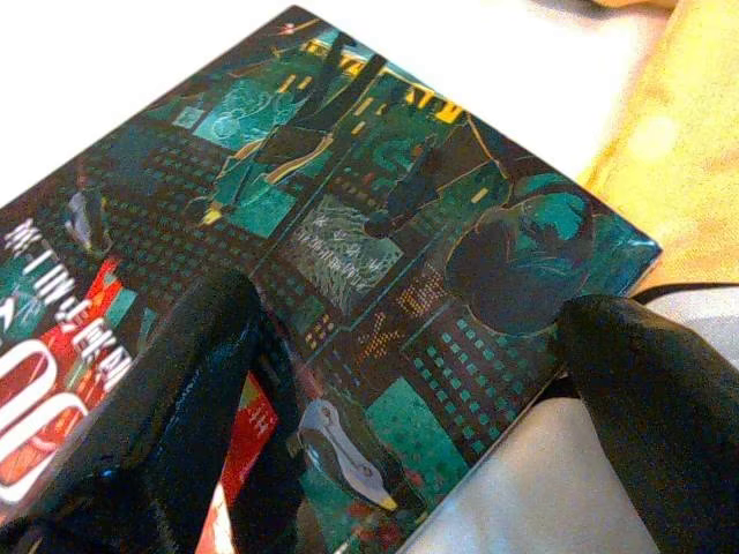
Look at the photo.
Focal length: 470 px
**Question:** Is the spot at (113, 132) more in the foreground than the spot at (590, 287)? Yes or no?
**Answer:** No.

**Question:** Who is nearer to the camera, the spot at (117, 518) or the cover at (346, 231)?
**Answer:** The spot at (117, 518).

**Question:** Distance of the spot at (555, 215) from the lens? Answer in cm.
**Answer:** ~10.7 centimetres.

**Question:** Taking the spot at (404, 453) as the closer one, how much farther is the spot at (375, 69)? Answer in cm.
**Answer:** ~4.7 centimetres.

